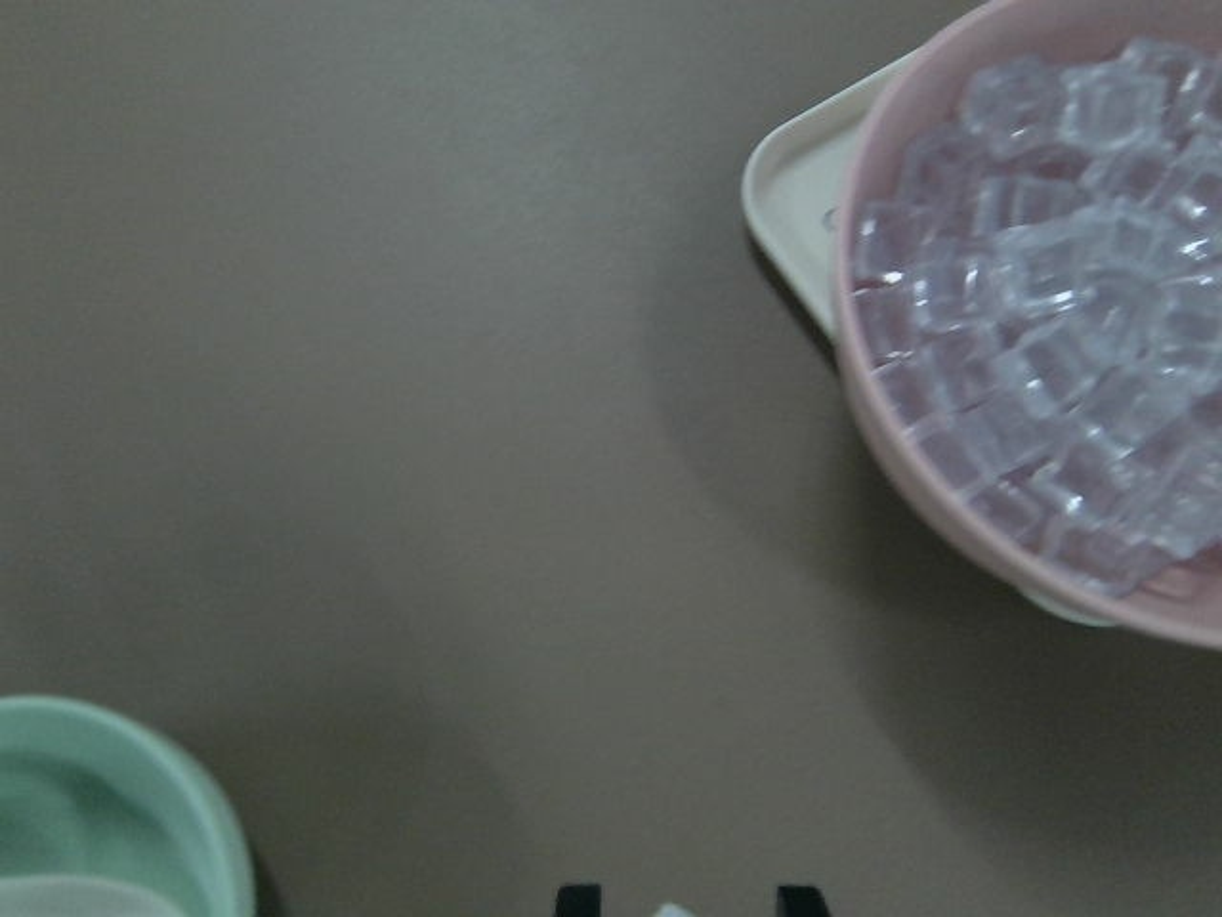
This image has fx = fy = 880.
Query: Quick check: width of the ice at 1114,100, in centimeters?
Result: Just about 2.8 centimeters.
